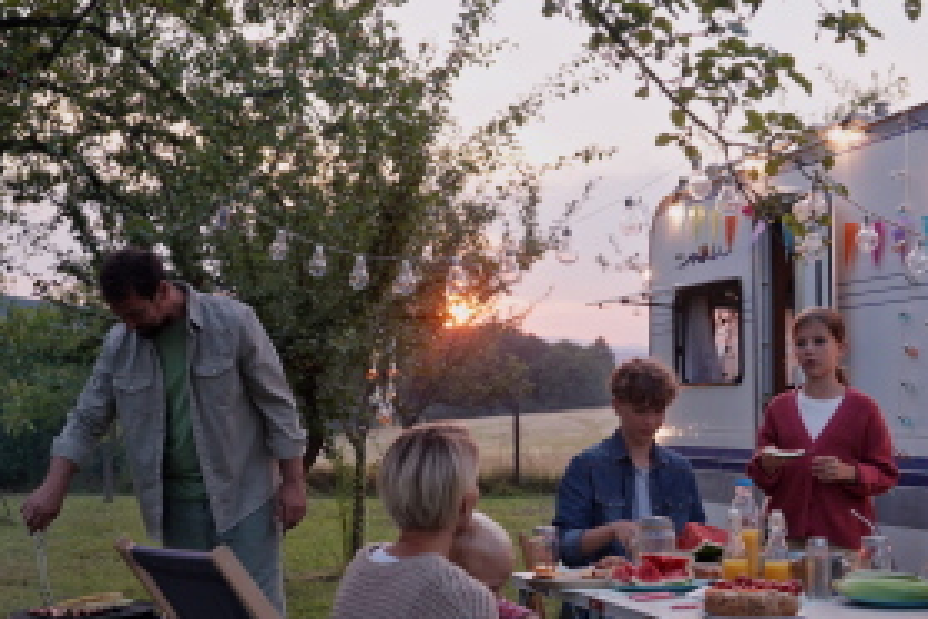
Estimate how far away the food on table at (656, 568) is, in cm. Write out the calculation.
Edges: (612, 573), (689, 571)
Physical size ≈ 22.2 cm
Size in the image = sqrt((689 - 612)^2 + (573 - 571)^2) = 77 px
Focal length ≈ 1640 px
Distance from the camera = focal length * physical size / size in the image = 1640 * 22.2 / 77 = 472.8 cm
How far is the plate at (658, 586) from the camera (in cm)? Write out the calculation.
Edges: (614, 588), (701, 585)
Physical size ≈ 23.9 cm
Size in the image = sqrt((701 - 614)^2 + (588 - 585)^2) = 87 px
Distance from the camera = focal length * physical size / size in the image = 1640 * 23.9 / 87 = 450.5 cm
